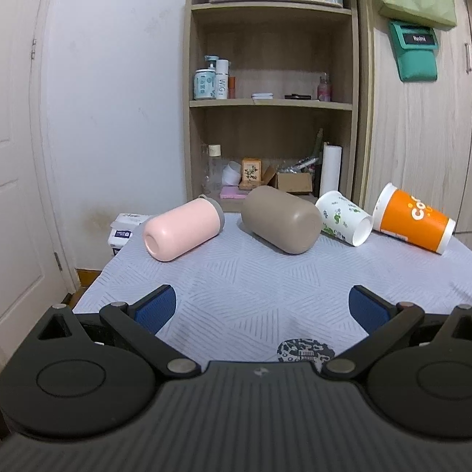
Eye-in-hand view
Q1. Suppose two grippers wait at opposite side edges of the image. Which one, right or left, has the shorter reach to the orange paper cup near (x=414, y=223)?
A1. right

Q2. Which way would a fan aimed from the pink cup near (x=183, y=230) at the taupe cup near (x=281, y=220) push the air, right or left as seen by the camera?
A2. right

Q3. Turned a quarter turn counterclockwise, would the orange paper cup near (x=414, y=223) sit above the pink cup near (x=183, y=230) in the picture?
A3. yes

